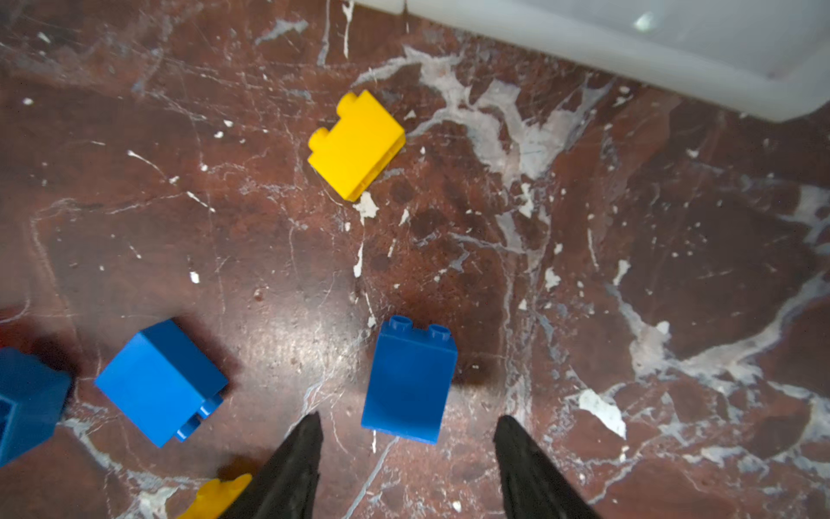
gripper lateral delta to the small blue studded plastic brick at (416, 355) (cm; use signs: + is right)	0.6
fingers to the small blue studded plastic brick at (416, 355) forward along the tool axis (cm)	2.4
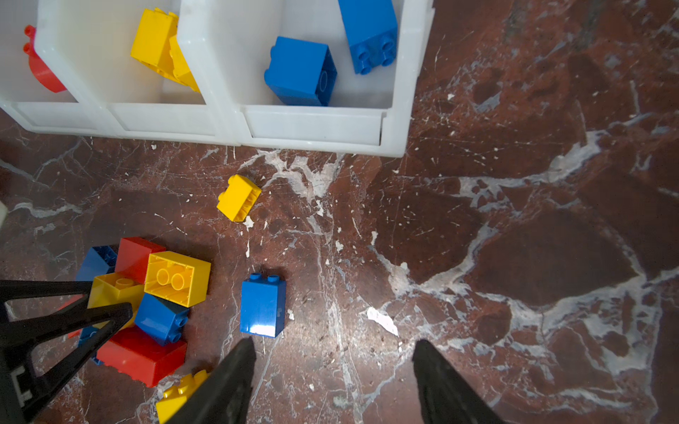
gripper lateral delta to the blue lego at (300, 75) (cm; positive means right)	-1.8
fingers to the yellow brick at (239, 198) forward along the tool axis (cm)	11.8
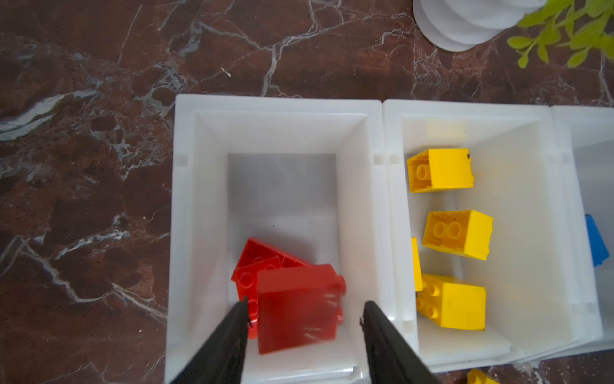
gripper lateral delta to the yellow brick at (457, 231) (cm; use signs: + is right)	12.2
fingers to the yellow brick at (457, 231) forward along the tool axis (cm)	7.7
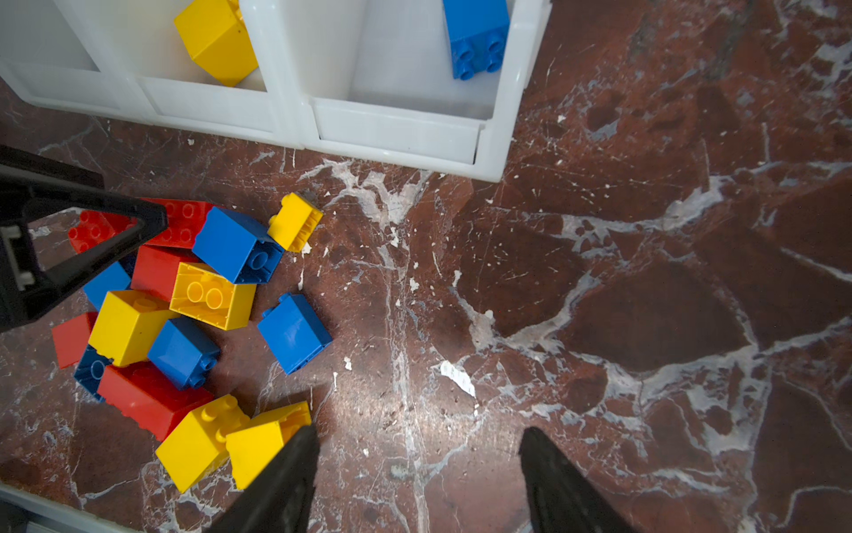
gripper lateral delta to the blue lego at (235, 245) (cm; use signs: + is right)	-11.2
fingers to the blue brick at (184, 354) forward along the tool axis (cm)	10.5
